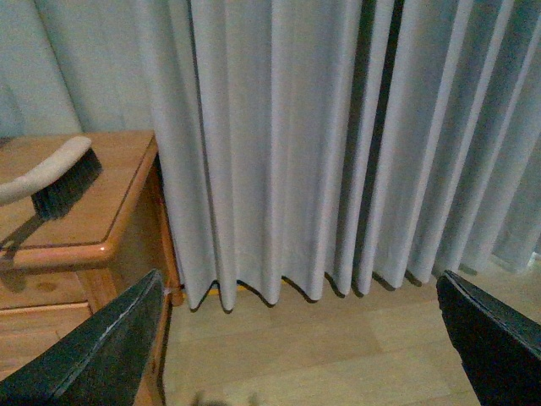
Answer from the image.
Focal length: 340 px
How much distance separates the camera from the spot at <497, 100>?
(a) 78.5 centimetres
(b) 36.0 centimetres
a

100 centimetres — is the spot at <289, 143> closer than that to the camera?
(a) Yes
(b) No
a

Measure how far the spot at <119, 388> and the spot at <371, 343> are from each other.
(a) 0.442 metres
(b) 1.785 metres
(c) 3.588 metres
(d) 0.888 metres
d

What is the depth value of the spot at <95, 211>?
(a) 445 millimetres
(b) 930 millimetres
a

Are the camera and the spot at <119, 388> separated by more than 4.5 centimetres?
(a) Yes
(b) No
a

